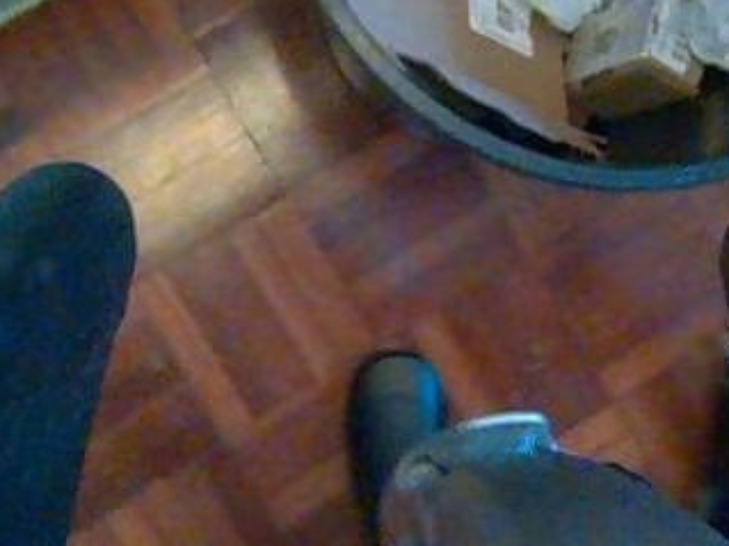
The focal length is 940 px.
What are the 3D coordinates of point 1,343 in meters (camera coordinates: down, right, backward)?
(0.005, -0.027, -0.069)

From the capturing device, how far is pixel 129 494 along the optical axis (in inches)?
25.51

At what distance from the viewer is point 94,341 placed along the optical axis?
90mm

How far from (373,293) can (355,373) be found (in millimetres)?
57

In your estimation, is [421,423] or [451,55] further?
[421,423]

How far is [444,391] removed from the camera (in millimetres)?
661

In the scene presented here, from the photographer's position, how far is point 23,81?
619 millimetres

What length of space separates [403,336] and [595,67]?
241 millimetres

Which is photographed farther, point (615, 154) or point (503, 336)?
point (503, 336)

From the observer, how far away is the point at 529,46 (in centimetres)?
51.5

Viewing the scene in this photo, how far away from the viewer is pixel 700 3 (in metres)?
0.47

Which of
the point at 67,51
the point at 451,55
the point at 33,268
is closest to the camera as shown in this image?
the point at 33,268

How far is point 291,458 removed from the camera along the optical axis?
65.5cm

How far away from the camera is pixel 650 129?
0.49m

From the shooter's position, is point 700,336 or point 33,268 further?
point 700,336

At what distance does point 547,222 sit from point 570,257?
0.097ft

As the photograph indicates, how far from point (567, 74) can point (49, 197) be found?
0.47m

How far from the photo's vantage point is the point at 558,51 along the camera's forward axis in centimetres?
52.5

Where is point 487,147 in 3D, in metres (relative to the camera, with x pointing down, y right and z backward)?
(-0.050, 0.049, -0.368)

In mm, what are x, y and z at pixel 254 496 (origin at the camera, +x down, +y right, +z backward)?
(154, -77, -655)

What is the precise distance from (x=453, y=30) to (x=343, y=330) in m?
0.24

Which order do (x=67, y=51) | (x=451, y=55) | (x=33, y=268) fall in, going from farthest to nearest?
(x=67, y=51)
(x=451, y=55)
(x=33, y=268)

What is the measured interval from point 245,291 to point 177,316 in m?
0.05
